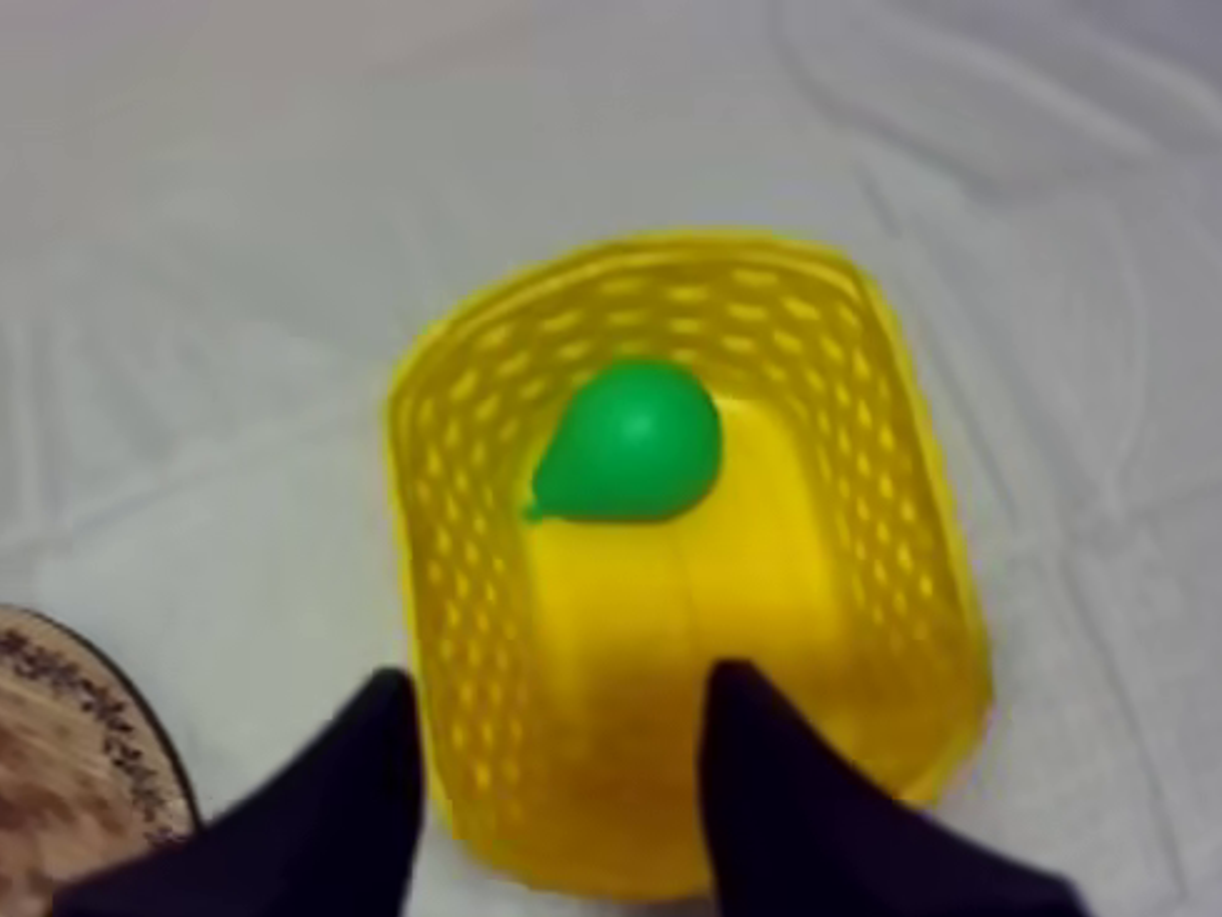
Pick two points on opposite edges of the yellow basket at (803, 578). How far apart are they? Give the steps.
True size ≈ 17.8 cm
Edges: (414, 627), (945, 495)
Apparent size = √((945 - 414)² + (627 - 495)²) = 547 px
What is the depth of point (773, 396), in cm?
40.6
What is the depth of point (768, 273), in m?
0.344
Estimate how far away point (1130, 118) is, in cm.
44.3
